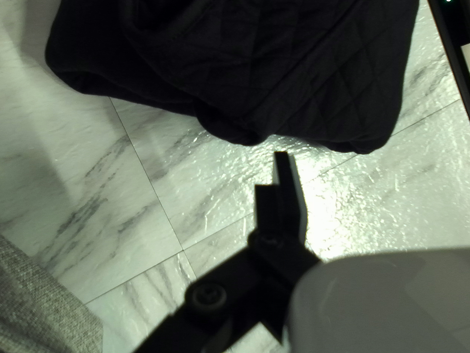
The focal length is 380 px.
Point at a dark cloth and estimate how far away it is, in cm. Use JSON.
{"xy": [261, 51], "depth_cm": 20.5}
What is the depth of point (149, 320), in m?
0.274
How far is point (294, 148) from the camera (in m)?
0.316
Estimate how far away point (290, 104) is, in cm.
21.8
